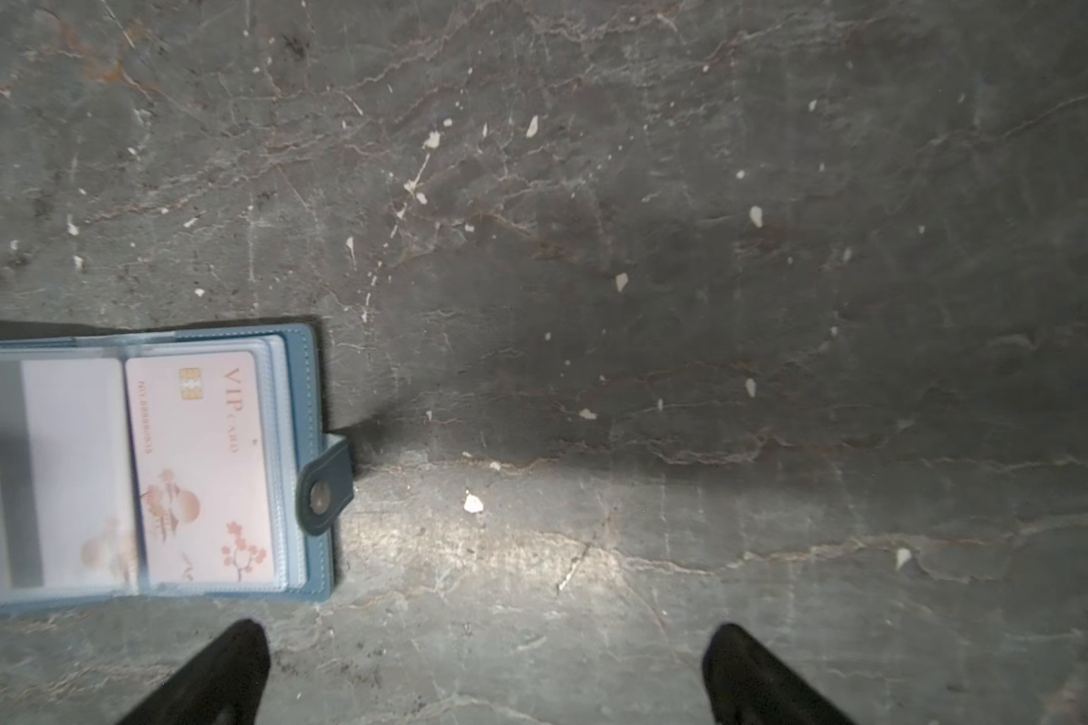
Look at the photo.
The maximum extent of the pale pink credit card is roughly 9 cm.
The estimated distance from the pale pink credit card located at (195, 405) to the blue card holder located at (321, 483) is 7 cm.
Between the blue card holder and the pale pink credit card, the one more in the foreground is the blue card holder.
